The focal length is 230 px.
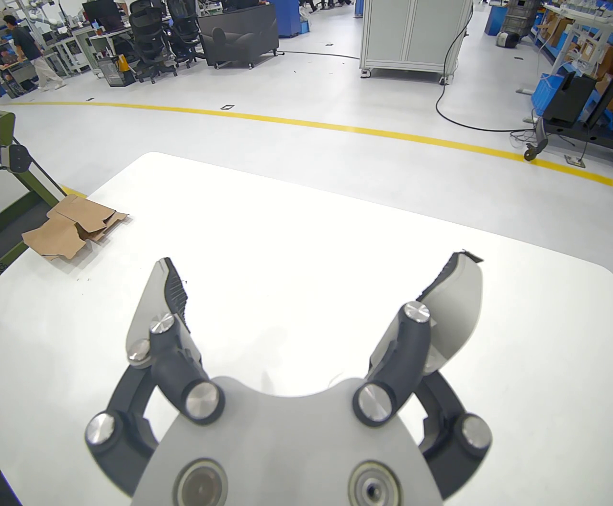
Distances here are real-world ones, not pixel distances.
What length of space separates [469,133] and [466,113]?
37.8 cm

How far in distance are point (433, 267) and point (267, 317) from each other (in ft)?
0.828

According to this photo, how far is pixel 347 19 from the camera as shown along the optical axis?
4.342 metres

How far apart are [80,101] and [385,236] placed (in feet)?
14.149

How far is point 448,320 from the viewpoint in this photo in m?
0.073

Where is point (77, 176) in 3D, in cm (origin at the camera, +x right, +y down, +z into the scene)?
(-165.5, -51.1, 170.0)

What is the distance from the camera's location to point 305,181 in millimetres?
1452

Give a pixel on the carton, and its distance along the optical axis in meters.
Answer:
(71, 224), 0.422 meters

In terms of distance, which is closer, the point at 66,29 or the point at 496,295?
the point at 496,295

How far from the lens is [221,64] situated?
10.419ft

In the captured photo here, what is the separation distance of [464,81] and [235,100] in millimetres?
2475

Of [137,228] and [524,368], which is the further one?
[137,228]

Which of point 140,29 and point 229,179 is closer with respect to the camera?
point 229,179

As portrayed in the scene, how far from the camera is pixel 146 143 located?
1.924 m

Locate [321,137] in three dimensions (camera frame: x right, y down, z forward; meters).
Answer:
(0.205, -0.813, 1.766)

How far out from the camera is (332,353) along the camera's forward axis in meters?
0.280

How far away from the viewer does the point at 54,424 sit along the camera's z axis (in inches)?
10.24

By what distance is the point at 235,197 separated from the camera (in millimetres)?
474
